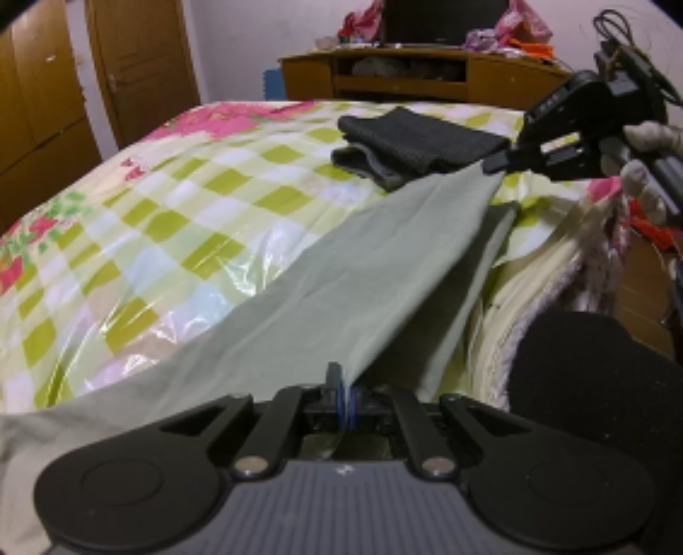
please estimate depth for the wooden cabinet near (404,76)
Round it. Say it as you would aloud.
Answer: one hundred seven centimetres
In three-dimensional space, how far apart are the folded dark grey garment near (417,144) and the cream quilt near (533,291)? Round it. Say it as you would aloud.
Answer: twenty-eight centimetres
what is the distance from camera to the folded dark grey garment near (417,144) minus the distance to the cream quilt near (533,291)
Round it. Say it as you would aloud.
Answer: nineteen centimetres
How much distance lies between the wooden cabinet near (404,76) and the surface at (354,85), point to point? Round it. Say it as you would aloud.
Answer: twenty-three centimetres
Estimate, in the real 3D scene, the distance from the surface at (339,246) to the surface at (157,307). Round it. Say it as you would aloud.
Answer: eighteen centimetres
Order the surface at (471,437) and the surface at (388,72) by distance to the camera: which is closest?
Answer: the surface at (471,437)
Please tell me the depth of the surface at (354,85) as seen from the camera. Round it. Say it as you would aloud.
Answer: one hundred eighteen centimetres
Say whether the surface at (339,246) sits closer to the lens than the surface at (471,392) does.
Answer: no
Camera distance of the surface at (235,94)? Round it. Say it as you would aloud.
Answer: two hundred twenty-three centimetres
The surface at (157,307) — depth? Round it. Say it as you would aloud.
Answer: twenty-six centimetres
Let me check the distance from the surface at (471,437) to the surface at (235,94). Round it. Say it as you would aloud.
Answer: two hundred ninety-five centimetres
